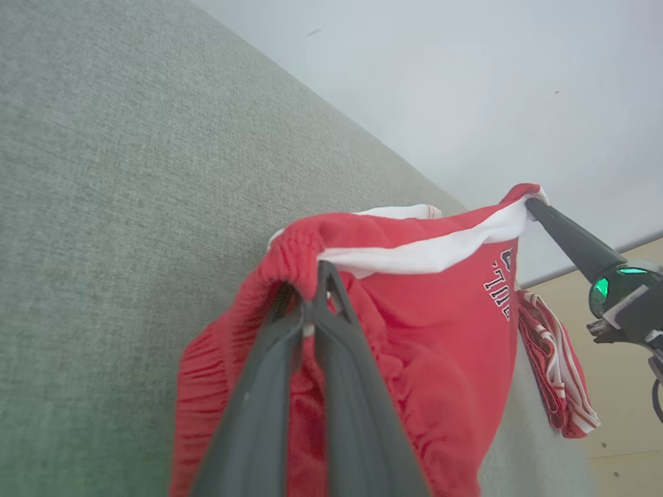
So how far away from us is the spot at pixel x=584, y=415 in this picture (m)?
0.37 m.
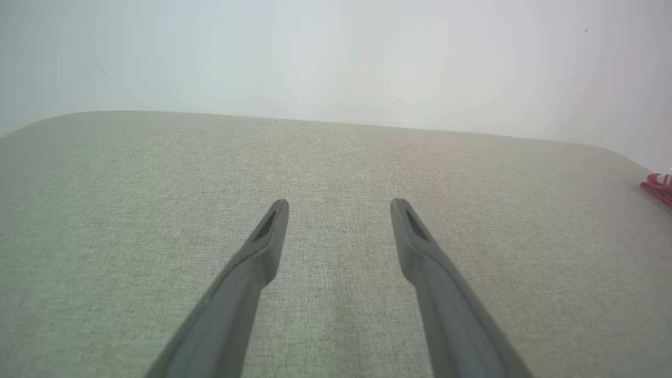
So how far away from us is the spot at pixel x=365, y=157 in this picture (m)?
0.30 m.
